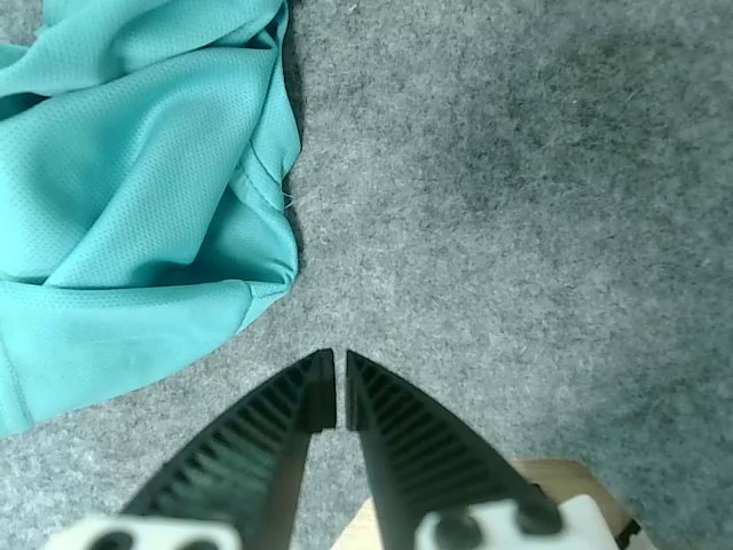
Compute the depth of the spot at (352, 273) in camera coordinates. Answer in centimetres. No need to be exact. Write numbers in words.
twenty-two centimetres
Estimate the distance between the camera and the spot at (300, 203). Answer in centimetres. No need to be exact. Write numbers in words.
twenty-one centimetres
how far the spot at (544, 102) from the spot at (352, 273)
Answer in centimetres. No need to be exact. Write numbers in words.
ten centimetres
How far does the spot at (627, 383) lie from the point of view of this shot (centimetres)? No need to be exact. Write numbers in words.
twenty-three centimetres
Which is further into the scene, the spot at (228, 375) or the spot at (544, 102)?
the spot at (228, 375)
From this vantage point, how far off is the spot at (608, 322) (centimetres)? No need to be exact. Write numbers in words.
twenty-two centimetres
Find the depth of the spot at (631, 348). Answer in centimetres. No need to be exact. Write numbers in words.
twenty-three centimetres
